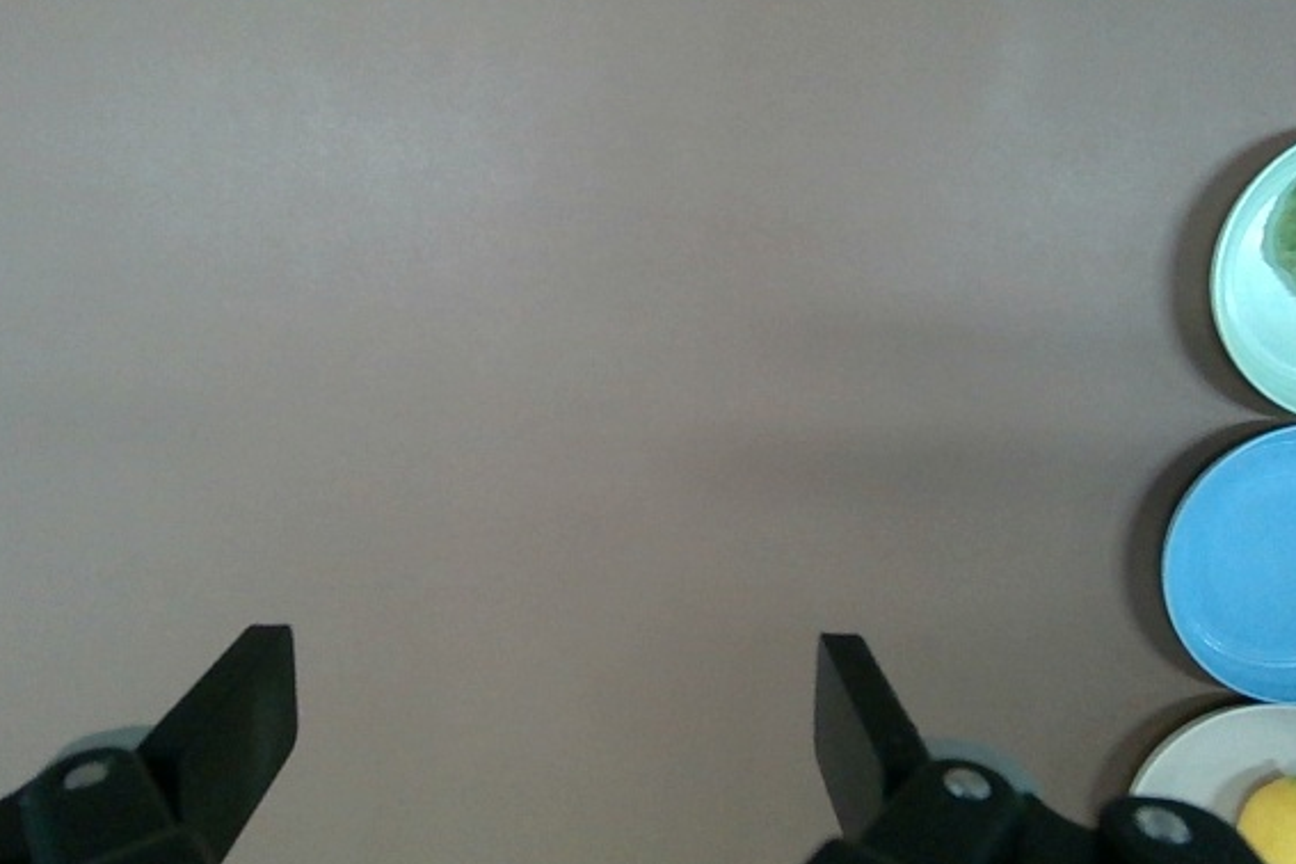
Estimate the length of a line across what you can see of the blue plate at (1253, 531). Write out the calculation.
Physical size: about 17.9 cm
Edges: (1250, 442), (1250, 696)
Size in pixels = 696 - 442 = 254 px
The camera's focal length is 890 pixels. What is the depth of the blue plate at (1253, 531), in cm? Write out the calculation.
Depth = focal length * physical size / size in pixels = 890 * 17.9 / 254 = 62.7 cm
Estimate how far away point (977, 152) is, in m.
0.588
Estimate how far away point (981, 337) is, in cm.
60.3
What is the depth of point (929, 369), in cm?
60.6
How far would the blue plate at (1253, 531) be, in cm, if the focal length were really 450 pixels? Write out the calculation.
Depth = focal length * physical size / size in pixels = 450 * 17.9 / 254 = 31.7 cm
